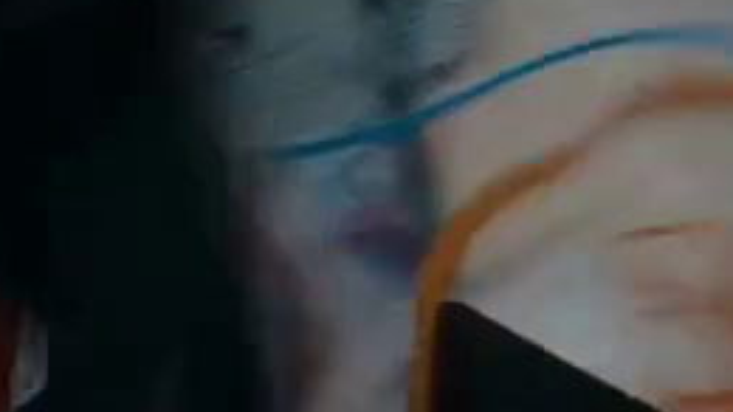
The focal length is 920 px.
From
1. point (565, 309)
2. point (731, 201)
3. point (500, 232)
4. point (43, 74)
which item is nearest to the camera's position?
point (43, 74)

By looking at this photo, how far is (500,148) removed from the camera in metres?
0.535

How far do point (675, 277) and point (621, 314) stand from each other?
39mm

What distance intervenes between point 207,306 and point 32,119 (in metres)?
0.034

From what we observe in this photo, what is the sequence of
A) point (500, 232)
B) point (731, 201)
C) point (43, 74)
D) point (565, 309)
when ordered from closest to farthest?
point (43, 74)
point (731, 201)
point (565, 309)
point (500, 232)

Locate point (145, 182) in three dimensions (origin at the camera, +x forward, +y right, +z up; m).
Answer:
(0.120, -0.030, 0.003)

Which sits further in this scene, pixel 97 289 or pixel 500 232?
pixel 500 232

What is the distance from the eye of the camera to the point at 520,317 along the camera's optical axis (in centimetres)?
51.1

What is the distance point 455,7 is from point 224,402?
1.567 ft

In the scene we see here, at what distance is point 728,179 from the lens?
38.3cm

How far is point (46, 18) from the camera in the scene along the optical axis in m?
0.112

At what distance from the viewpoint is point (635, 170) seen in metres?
0.432

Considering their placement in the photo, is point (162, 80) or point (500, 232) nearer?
point (162, 80)

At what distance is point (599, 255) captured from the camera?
453 mm

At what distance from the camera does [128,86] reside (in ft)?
0.388

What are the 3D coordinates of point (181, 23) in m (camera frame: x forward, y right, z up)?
(0.122, -0.025, 0.025)

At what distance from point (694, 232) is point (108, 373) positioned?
351mm

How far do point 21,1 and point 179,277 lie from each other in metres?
0.041

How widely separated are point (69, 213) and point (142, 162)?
1.2 cm

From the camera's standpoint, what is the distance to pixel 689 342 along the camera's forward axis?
0.399m

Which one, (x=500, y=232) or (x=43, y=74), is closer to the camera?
(x=43, y=74)

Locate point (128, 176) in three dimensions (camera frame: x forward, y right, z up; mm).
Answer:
(119, -32, 4)

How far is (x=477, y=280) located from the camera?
55.3 cm
